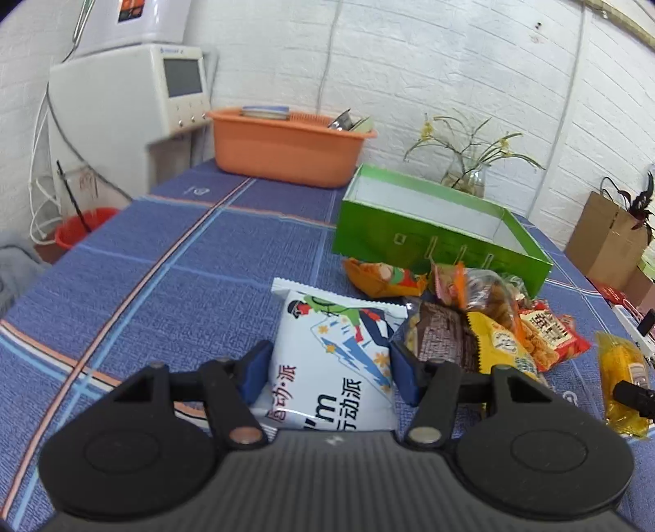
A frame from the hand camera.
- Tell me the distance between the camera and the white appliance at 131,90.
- 44.2 centimeters
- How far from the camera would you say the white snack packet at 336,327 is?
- 14.0 centimeters
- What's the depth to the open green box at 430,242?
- 33.5 centimeters
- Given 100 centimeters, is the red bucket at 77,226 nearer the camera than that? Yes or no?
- yes
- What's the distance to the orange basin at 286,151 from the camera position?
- 50.1 centimeters
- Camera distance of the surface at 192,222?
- 36.7 centimeters
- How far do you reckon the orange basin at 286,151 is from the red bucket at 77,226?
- 48.5 centimeters
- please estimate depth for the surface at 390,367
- 13.2 centimeters
